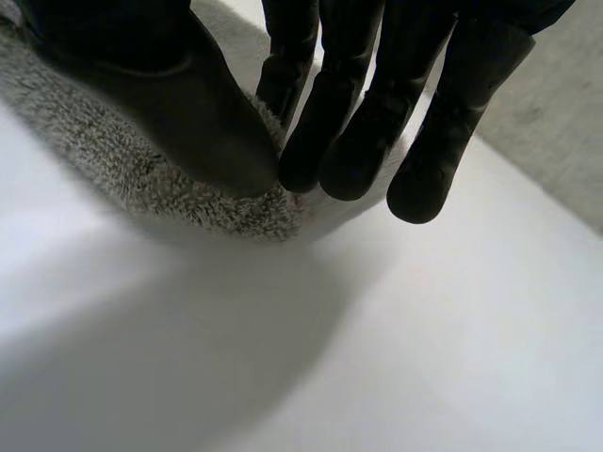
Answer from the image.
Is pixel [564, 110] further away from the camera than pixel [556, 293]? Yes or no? Yes
